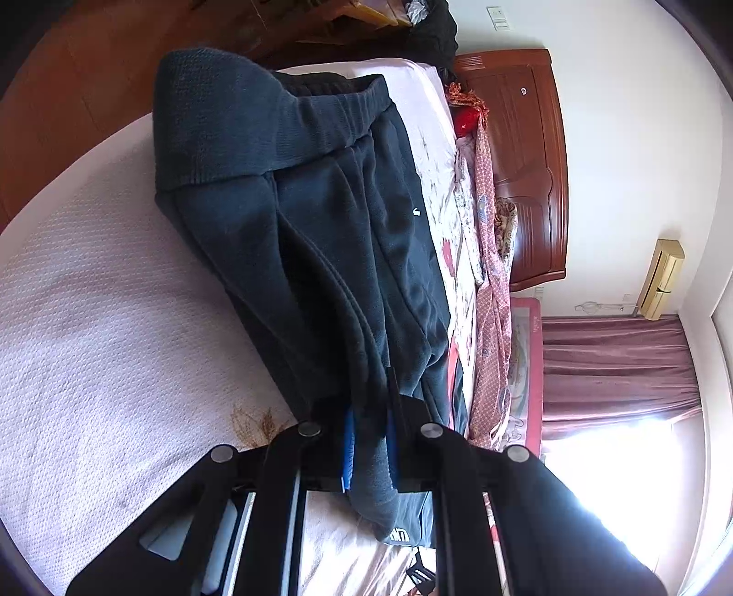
How far back from the lens is the wooden headboard at [527, 151]? Answer in a sentence. -> Along the camera's viewing axis, the wooden headboard at [527, 151] is 130.1 cm out.
What depth would a depth sensor at the camera report for the surface at [580, 416]? Answer in a sentence. -> The depth of the surface at [580, 416] is 160.5 cm.
How much distance lies between the surface at [152, 342] and the wooden headboard at [527, 151], point to point? Answer in a sentence. -> Measured point to point, the surface at [152, 342] and the wooden headboard at [527, 151] are 186.8 cm apart.
Can you see whether the surface at [302, 454] or the patterned pink blanket at [493, 294] is farther from the camera? Answer in a sentence. -> Of the surface at [302, 454] and the patterned pink blanket at [493, 294], the more distant from the viewpoint is the patterned pink blanket at [493, 294].
